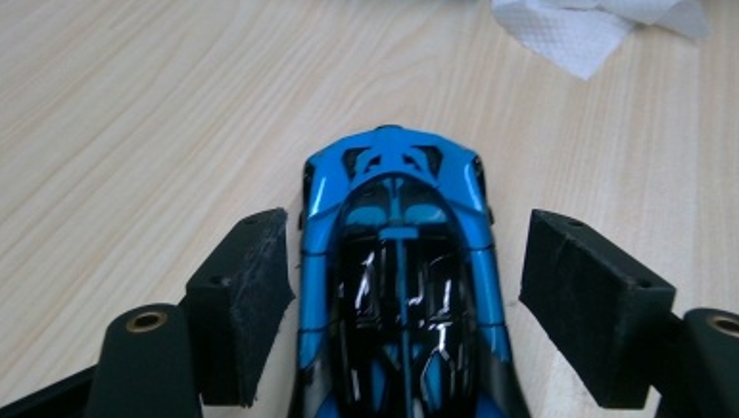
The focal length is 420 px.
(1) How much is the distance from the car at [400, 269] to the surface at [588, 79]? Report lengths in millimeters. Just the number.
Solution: 154
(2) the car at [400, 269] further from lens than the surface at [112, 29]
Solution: no
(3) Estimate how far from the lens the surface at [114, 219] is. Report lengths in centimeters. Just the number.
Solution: 17.6
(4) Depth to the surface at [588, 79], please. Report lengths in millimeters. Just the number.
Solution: 207
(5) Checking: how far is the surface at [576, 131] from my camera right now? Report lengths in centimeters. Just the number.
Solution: 19.0
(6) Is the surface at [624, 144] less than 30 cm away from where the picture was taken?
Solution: yes
